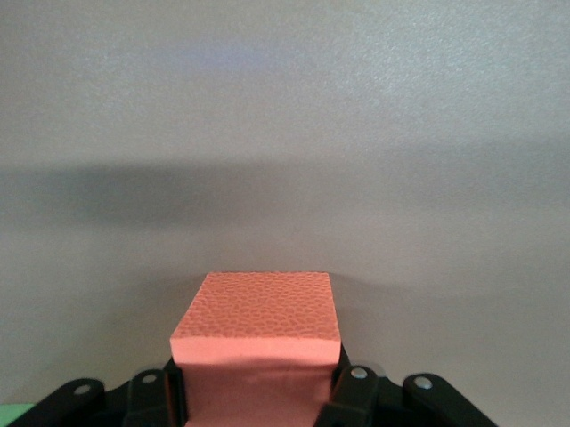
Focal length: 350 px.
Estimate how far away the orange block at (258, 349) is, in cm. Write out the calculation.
Physical size ≈ 5.7 cm
Endpoints: (172, 349), (339, 349)
Apparent size = 339 - 172 = 167 px
Distance from the camera = focal length * physical size / apparent size = 350 * 5.7 / 167 = 11.9 cm
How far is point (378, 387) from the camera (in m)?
0.108
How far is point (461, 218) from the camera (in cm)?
16.3
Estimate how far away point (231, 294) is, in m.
0.149
